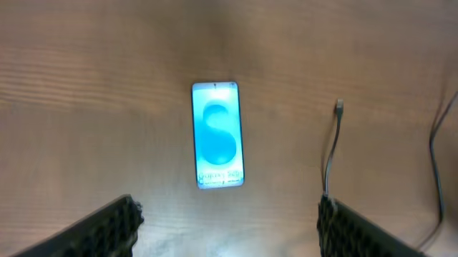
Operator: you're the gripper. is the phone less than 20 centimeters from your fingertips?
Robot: No
